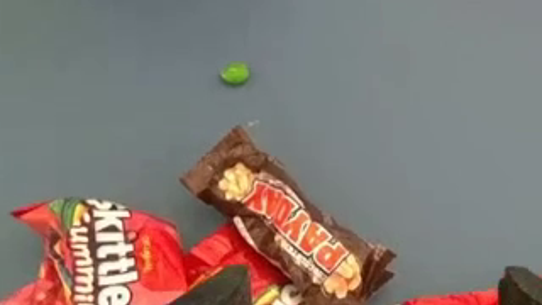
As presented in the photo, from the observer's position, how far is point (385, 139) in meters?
0.276

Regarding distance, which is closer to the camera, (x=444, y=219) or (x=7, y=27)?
(x=444, y=219)

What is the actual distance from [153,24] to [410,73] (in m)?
0.150

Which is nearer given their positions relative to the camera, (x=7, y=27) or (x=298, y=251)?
(x=298, y=251)

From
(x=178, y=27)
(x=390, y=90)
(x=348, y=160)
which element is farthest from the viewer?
(x=178, y=27)

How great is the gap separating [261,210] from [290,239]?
18mm

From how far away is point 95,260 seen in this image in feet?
0.685

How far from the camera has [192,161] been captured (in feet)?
0.886

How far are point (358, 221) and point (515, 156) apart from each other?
0.299 feet

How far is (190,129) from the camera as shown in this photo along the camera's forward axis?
0.283 m

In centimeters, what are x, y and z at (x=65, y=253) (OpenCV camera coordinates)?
(-7.5, 3.8, 20.9)

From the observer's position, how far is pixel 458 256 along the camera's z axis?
9.24 inches

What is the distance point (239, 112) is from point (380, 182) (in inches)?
3.22

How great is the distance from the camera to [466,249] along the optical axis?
0.775 feet

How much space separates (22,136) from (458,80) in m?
0.228

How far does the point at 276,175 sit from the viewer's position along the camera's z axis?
23.5 cm

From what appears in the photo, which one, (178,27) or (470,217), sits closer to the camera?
(470,217)

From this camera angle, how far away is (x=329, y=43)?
318 millimetres

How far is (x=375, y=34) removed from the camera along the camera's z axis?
1.059ft

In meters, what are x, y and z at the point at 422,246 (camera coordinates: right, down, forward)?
(0.068, 0.042, 0.238)

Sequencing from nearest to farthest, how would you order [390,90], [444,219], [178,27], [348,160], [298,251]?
[298,251] < [444,219] < [348,160] < [390,90] < [178,27]

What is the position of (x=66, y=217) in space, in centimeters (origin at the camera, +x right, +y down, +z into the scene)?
(-7.8, 2.6, 21.9)

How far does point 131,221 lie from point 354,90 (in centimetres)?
13.9
